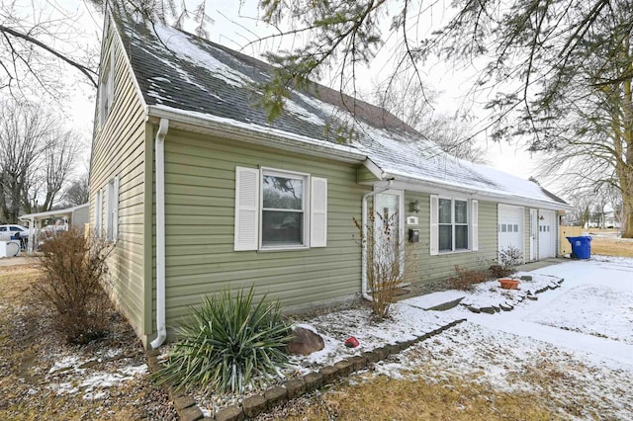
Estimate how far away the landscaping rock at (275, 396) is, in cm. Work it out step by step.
Opposite edges: (266, 400), (286, 390)
Physical size ≈ 20.5 cm
Size in the image = √((286 - 266)² + (400 - 390)²) = 22 px
Focal length ≈ 310 px
Distance from the camera = focal length · physical size / size in the image = 310 · 20.5 / 22 = 288.9 cm
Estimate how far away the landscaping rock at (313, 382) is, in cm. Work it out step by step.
Opposite edges: (305, 383), (322, 377)
Physical size ≈ 17.8 cm
Size in the image = √((322 - 305)² + (383 - 377)²) = 18 px
Distance from the camera = focal length · physical size / size in the image = 310 · 17.8 / 18 = 306.6 cm
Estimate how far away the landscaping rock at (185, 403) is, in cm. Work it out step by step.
Opposite edges: (174, 406), (194, 399)
Physical size ≈ 18.2 cm
Size in the image = √((194 - 174)² + (406 - 399)²) = 21 px
Distance from the camera = focal length · physical size / size in the image = 310 · 18.2 / 21 = 268.7 cm
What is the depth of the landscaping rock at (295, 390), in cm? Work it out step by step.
Opposite edges: (286, 391), (305, 385)
Physical size ≈ 18.3 cm
Size in the image = √((305 - 286)² + (391 - 385)²) = 20 px
Distance from the camera = focal length · physical size / size in the image = 310 · 18.3 / 20 = 283.6 cm
